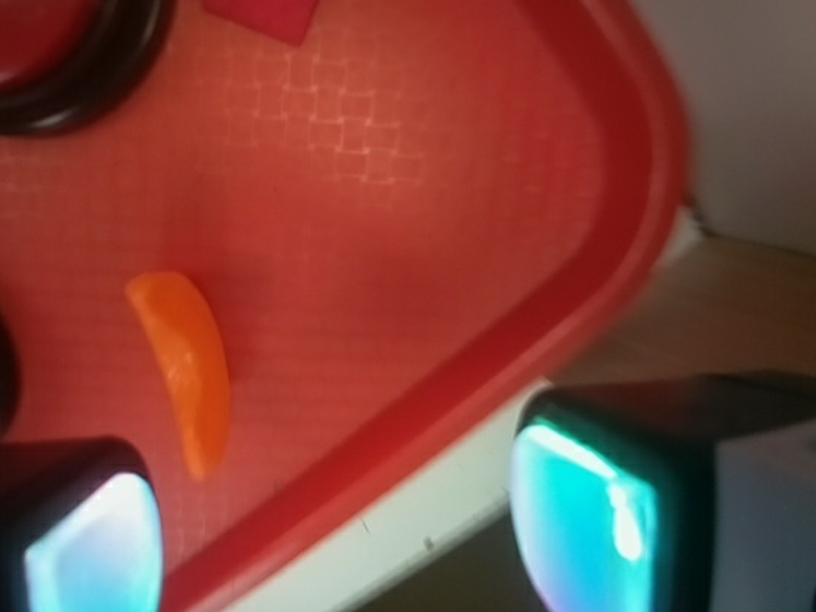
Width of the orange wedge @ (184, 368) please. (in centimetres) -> 1.8
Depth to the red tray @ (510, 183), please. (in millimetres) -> 154
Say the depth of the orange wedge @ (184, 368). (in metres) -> 0.135
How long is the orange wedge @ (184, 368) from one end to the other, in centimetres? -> 5.7
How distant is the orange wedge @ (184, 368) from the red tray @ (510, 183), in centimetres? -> 11.4
